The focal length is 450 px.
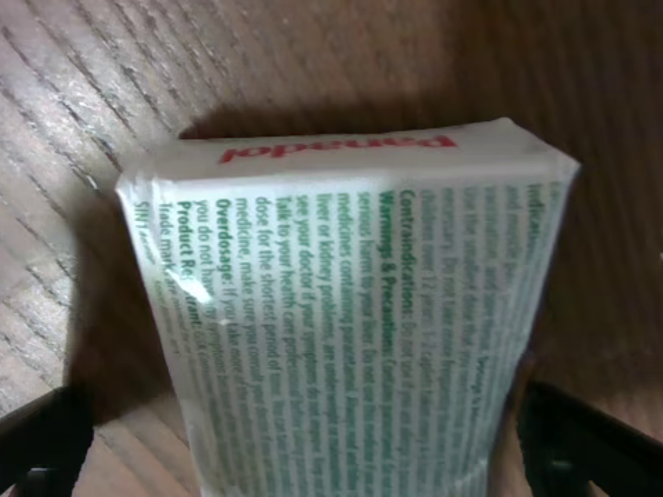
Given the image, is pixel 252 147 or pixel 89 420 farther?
pixel 89 420

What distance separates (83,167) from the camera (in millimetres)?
69

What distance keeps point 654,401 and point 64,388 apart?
0.126m

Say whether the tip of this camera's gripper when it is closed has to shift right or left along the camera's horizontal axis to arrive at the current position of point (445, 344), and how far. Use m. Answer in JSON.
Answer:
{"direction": "right", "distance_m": 0.022}

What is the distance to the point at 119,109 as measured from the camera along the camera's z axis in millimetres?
65

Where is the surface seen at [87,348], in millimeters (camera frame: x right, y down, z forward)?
(-48, 20, 85)

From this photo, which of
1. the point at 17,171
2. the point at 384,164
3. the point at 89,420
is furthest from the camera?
the point at 89,420

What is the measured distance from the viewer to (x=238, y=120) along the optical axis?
0.068m

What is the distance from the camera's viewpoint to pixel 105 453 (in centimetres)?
9.8

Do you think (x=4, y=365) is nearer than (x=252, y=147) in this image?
No

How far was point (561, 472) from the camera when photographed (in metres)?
0.086

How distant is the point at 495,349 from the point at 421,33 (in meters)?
0.044

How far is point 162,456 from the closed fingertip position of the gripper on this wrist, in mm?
34

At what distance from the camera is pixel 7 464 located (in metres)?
0.066

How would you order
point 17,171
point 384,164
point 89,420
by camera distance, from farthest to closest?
point 89,420
point 17,171
point 384,164

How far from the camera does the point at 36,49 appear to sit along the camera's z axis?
60 millimetres

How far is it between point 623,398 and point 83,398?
4.62 inches

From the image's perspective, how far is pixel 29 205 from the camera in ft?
0.231

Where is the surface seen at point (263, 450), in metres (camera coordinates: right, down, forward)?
(-0.010, 0.028, 0.061)

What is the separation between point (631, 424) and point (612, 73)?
3.18 inches

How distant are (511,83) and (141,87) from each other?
0.182ft

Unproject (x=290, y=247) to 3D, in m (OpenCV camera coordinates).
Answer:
(-0.004, 0.000, 0.048)

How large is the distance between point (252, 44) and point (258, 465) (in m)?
0.060

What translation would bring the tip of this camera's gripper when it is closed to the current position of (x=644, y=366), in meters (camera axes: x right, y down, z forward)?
(0.075, -0.009, 0.005)

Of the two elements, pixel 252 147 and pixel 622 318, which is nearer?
pixel 252 147

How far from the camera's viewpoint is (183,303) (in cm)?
5.1
